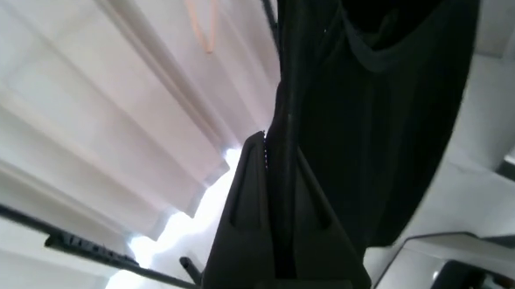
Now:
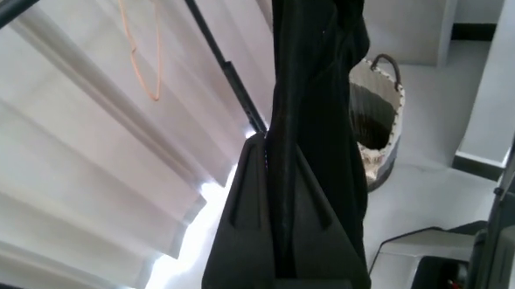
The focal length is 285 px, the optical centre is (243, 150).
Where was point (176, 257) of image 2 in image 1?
[191, 216]
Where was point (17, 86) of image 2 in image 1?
[56, 19]
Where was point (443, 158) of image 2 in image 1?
[488, 161]
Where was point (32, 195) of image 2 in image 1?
[62, 134]
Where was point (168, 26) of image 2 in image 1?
out of view
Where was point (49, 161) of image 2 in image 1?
[81, 103]
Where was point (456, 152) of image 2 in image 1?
[506, 157]
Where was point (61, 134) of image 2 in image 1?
[96, 77]
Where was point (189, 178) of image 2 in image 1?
[215, 141]
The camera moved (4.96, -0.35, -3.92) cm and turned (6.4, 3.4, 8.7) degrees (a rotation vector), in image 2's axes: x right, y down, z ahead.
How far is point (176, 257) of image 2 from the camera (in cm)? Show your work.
Match in image 1: (191, 216)
Lens distortion: small
Corrected for the turn = (191, 216) rotated by (-6.4, -3.4, -8.7) degrees = (185, 260)
Disparity in x = 185 - 176 = 9 px, too small to triangulate
Estimated depth ≈ 124.7 cm
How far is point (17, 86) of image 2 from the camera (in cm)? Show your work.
Match in image 1: (56, 19)
Lens distortion: too large to triangulate
Estimated depth ≈ 74.8 cm
